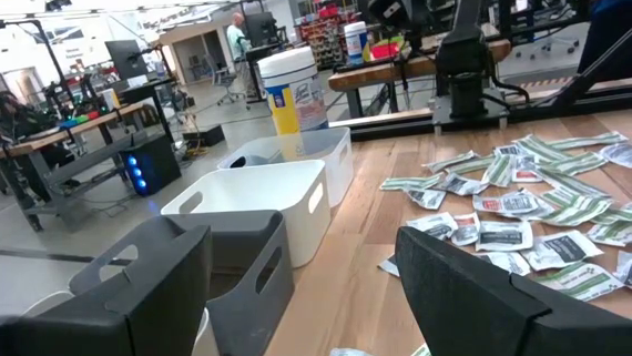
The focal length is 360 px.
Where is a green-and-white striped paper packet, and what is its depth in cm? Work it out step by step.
Pixel: (585, 162)
Opposite edges: (553, 171), (603, 157)
Size in the image = sqrt((603 - 553)^2 + (171 - 157)^2) = 52 px
True size ≈ 6.5 cm
Distance = focal length * true size / size in the image = 360 * 6.5 / 52 = 45.0 cm
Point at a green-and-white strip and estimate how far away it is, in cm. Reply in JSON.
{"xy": [611, 138], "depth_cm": 50.0}
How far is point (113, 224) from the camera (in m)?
3.042
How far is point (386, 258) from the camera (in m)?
0.389
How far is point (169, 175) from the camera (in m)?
3.609
